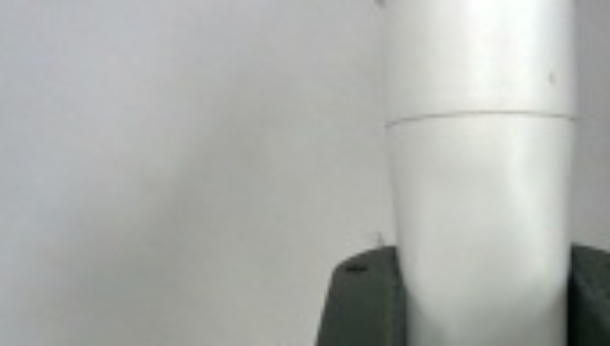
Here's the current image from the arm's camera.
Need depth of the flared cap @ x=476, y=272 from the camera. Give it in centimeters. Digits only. 7.6
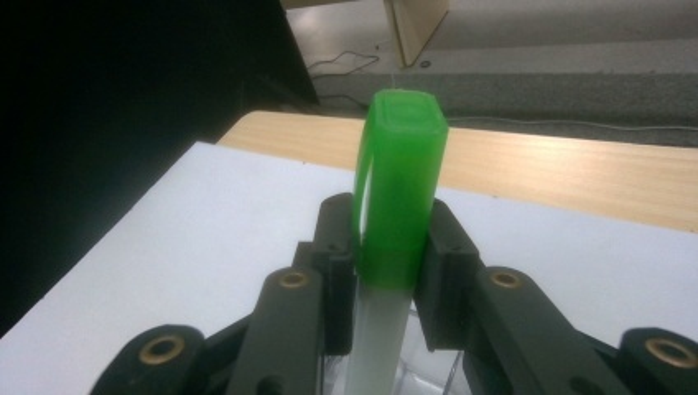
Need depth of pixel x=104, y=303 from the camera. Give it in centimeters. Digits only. 34.3
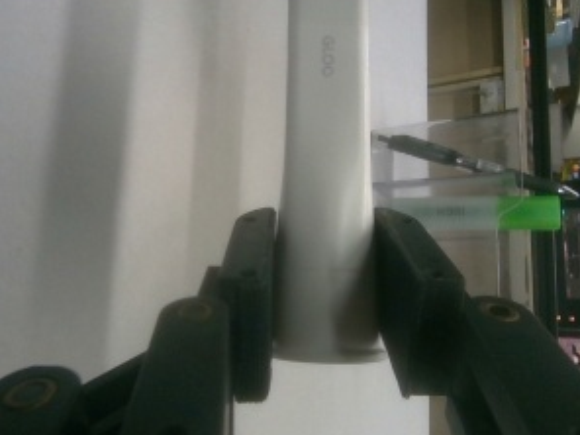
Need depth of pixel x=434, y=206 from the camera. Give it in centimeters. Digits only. 28.8
